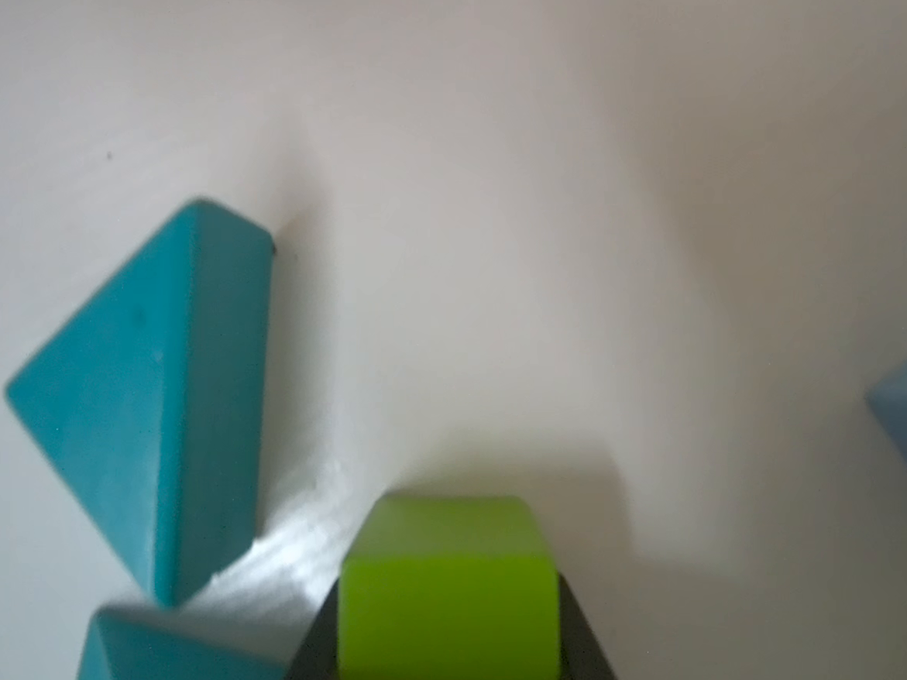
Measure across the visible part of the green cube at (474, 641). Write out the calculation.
Real size ≈ 3.1 cm
Opposite edges: (337, 641), (559, 641)
Size in the image = 559 − 337 = 222 px
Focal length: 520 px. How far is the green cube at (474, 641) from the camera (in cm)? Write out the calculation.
Distance = focal length × real size ÷ size in the image = 520 × 3.1 ÷ 222 = 7.3 cm
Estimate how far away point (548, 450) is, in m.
0.099
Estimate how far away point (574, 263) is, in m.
0.101
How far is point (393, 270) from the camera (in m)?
0.101
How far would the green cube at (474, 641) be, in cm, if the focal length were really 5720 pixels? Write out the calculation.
Distance = focal length × real size ÷ size in the image = 5720 × 3.1 ÷ 222 = 79.9 cm
